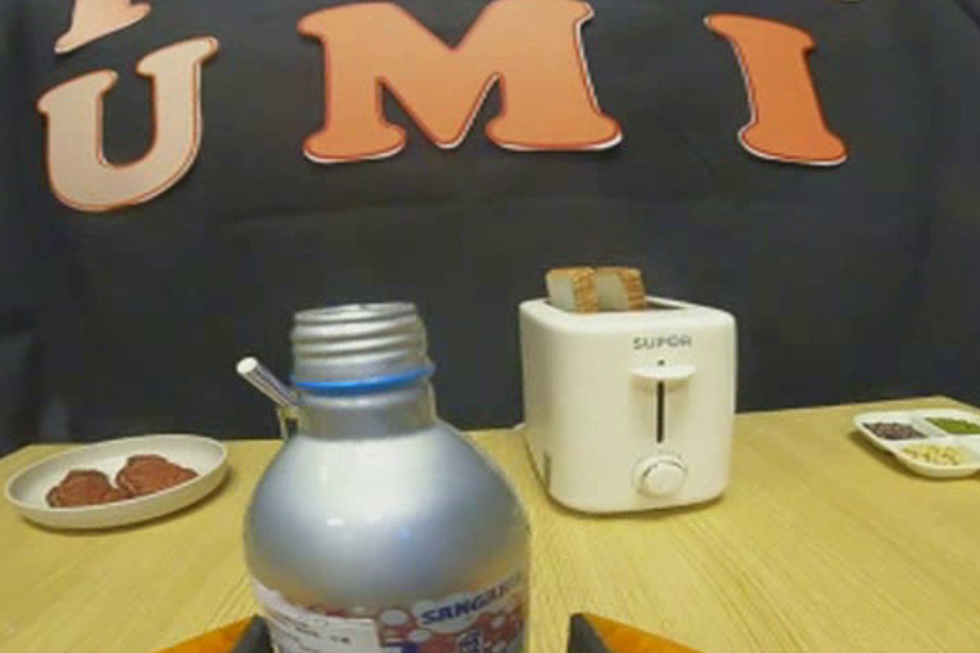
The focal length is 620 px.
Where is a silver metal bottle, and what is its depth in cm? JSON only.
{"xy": [386, 542], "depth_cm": 12.8}
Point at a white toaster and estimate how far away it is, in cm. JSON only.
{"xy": [629, 400], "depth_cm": 38.4}
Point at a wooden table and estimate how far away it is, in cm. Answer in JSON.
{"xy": [878, 580], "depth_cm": 25.6}
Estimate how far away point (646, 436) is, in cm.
38.6
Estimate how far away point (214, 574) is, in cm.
37.7
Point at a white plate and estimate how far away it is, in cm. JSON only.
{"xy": [118, 479], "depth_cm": 53.8}
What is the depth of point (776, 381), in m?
0.684
